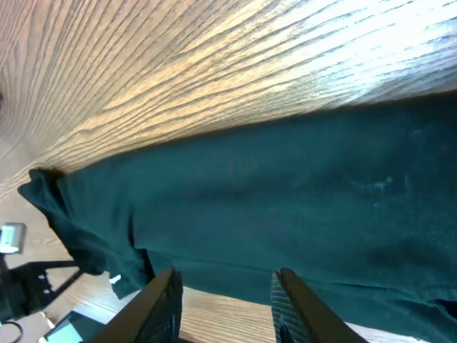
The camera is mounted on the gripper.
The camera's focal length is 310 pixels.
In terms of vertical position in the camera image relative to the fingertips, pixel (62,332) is further down.
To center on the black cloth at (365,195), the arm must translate right.
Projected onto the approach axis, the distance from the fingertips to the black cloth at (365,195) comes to 8.6 cm.
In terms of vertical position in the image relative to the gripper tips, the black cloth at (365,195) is further up.
